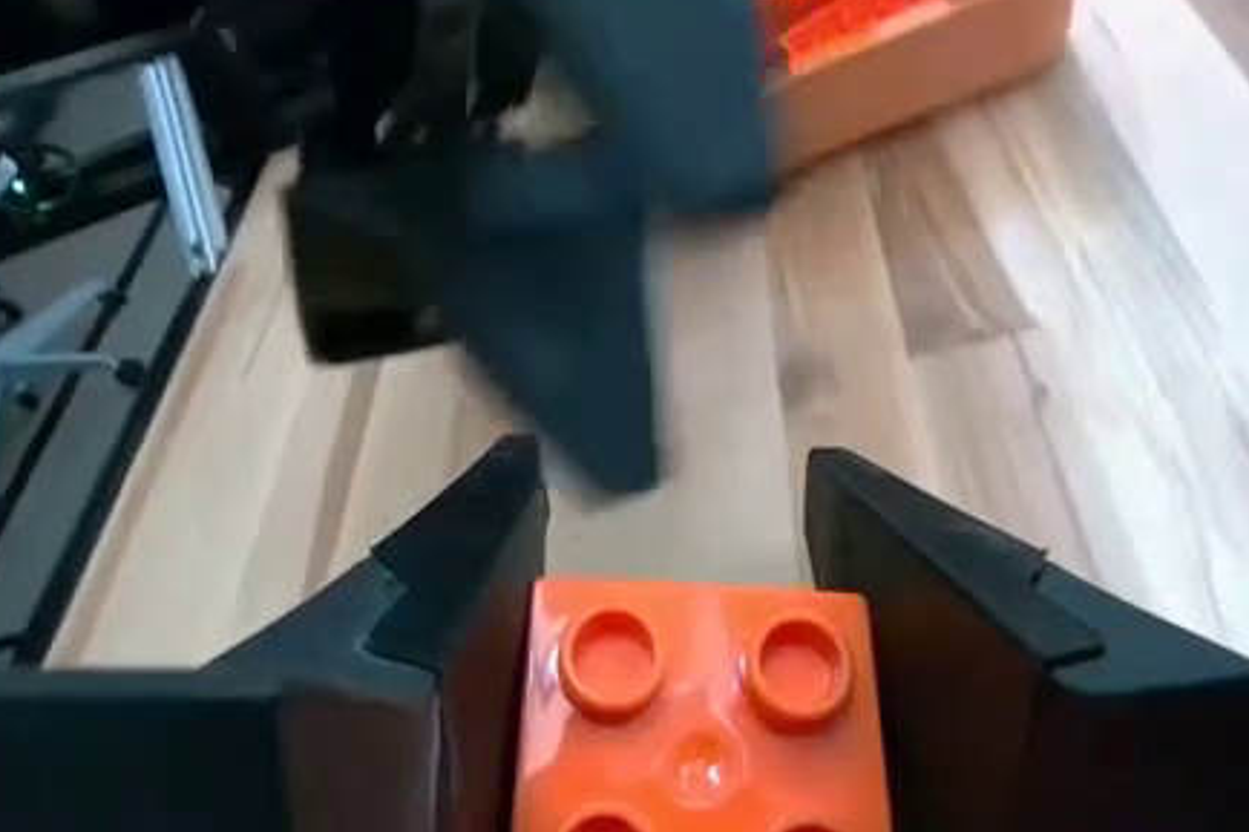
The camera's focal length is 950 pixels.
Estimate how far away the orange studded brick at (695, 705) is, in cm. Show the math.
Actual size ≈ 3.0 cm
Edge pixels: (522, 705), (879, 705)
Apparent size = 879 - 522 = 357 px
Depth = focal length · actual size / apparent size = 950 · 3.0 / 357 = 8.0 cm
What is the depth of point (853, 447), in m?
0.296
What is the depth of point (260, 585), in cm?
36.4
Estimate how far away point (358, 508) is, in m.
0.371
